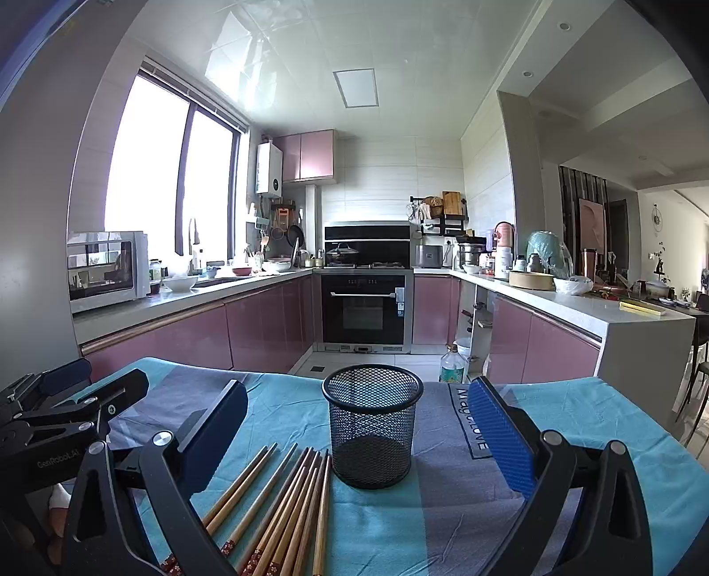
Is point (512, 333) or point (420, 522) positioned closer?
point (420, 522)

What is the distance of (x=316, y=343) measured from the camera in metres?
2.619

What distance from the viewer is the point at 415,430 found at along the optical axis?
30.6 cm

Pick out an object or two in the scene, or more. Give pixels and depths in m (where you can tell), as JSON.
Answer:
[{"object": "upright black wire-mesh cup", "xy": [372, 425]}, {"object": "teal-and-grey striped cloth", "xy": [380, 522], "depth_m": 0.173}]

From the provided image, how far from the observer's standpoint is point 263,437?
0.942 ft

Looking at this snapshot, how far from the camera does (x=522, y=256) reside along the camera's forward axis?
157.3cm

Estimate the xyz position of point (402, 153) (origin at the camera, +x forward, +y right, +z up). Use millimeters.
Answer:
(2711, 521, 1741)

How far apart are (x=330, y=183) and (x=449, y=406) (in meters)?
2.940

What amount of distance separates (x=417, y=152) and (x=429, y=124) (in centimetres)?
42.0

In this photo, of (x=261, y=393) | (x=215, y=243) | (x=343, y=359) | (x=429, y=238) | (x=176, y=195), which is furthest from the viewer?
(x=429, y=238)

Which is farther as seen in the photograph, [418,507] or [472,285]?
[472,285]

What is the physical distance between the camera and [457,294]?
2.285 meters

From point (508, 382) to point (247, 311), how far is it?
1331 mm

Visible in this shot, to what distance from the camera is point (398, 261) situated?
278.0 centimetres

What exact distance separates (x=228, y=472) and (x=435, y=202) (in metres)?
2.996

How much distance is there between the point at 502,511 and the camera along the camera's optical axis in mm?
162

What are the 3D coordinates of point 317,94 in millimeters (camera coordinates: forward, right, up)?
(1742, -322, 1773)

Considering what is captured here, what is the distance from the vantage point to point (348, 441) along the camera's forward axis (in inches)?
8.46
